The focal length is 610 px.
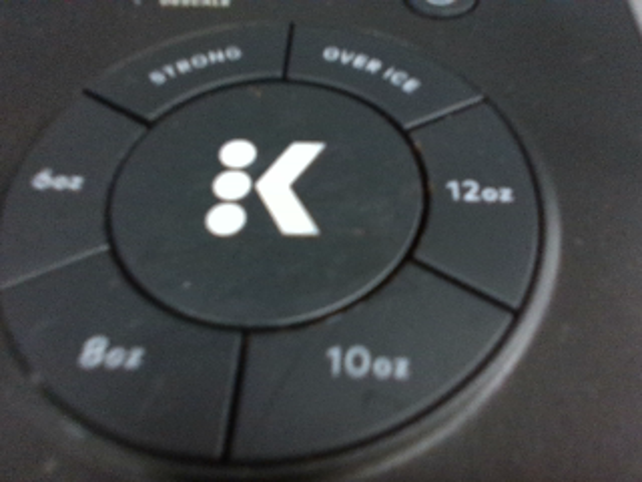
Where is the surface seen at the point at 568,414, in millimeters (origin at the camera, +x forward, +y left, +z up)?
(61, -23, -17)

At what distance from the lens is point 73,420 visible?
61 mm

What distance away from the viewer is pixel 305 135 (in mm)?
82

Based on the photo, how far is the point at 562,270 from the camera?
70 millimetres

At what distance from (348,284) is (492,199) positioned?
2.2 cm

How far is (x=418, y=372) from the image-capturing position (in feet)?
0.205

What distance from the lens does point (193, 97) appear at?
0.087 metres

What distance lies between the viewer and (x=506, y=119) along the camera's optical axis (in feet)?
0.277

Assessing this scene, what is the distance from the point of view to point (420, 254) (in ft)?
0.233

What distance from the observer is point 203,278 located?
7.0cm

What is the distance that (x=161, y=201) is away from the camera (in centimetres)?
7.6

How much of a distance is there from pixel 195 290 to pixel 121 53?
0.046m

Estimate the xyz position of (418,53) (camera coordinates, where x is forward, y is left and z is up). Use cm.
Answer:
(9.2, -1.3, 2.8)

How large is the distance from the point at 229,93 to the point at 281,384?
4.5 centimetres

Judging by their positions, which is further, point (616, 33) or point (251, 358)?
point (616, 33)

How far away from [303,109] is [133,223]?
2.8 centimetres

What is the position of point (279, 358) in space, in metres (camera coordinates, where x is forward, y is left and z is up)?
(0.064, 0.005, -0.012)

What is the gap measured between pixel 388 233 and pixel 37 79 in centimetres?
5.9

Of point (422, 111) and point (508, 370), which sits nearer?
point (508, 370)

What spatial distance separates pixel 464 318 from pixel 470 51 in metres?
0.047

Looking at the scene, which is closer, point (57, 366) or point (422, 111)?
point (57, 366)
